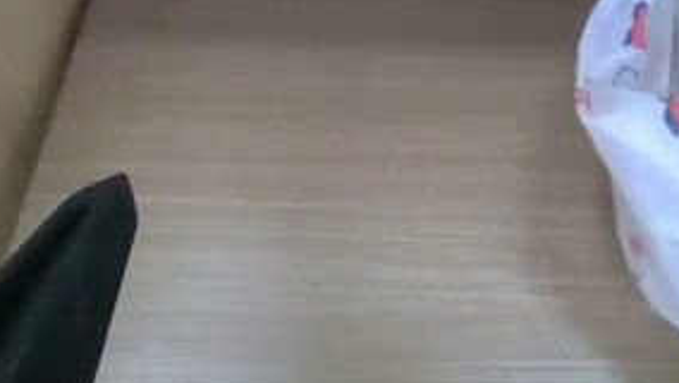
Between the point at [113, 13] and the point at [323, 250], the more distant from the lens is the point at [113, 13].
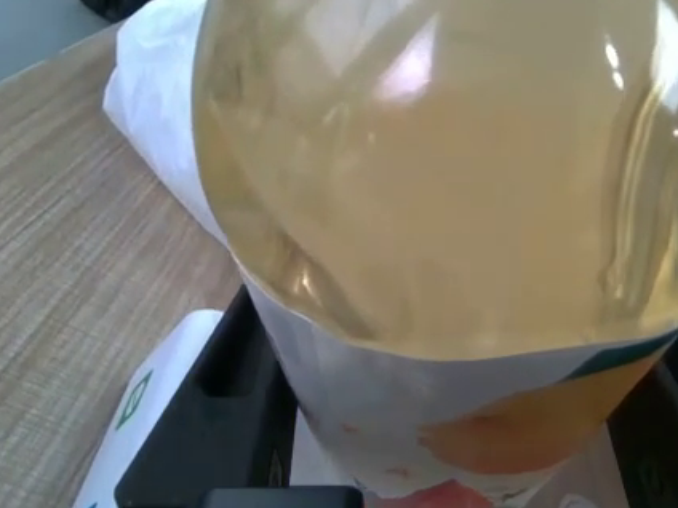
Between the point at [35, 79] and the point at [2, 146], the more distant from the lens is the point at [35, 79].
